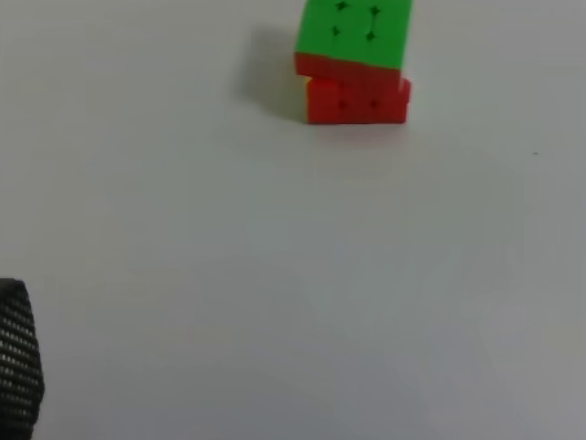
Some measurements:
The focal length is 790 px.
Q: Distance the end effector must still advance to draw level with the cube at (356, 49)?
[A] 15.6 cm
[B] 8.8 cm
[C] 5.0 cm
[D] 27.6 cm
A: [D]
